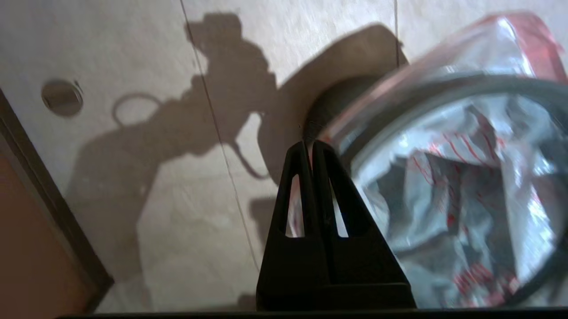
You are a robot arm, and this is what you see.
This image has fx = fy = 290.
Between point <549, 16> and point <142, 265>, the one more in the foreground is point <549, 16>.
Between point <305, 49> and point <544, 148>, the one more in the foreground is point <544, 148>.
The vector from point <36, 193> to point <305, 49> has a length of 47.8 centimeters.
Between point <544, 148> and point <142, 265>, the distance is 62.5 centimeters.
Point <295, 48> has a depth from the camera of 42.7 centimeters.
